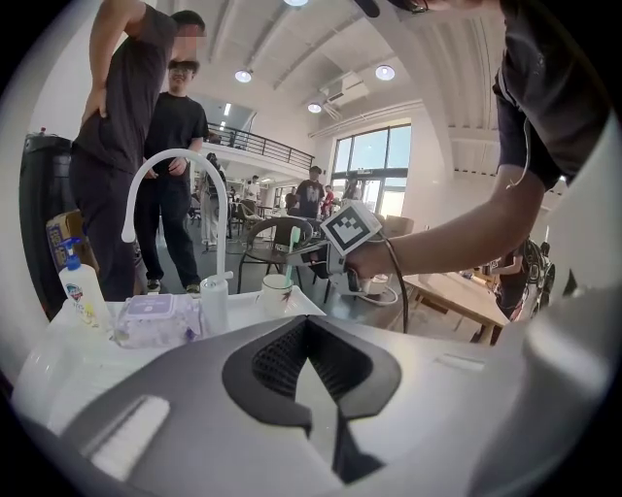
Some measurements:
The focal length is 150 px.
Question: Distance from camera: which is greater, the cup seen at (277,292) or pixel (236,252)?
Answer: My answer is pixel (236,252).

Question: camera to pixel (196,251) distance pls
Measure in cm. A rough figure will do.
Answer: It's 179 cm away.

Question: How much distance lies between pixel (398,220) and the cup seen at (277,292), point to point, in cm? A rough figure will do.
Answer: That's roughly 361 cm.

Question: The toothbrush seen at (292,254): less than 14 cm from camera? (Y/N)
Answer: N

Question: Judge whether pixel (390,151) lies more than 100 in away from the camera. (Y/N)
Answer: Y

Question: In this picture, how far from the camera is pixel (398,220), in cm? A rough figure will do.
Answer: Somewhere near 311 cm.

